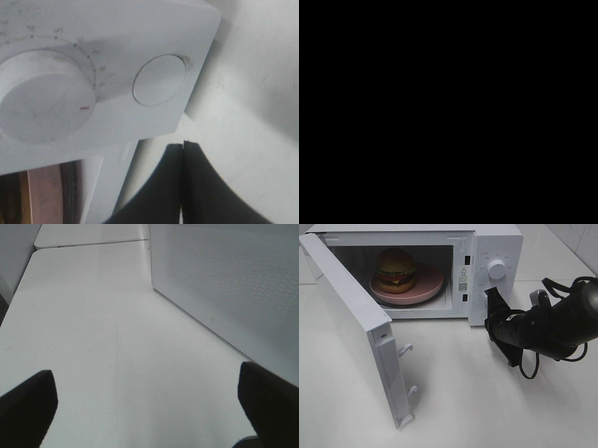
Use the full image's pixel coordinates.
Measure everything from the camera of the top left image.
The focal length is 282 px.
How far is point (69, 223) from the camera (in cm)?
27.3
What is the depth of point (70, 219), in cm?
27.3
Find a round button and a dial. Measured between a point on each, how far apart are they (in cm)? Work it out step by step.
Round button: at (159, 79), depth: about 16.3 cm
Dial: at (42, 102), depth: about 11.2 cm
Gap in the image plane: about 4.4 cm
Depth gap = 16.3 - 11.2 = 5.1 cm
Straight-line distance = sqrt(gap in the image plane^2 + depth gap^2) = sqrt(4.4^2 + 5.1^2) = 6.7 cm
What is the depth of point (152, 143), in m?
0.25
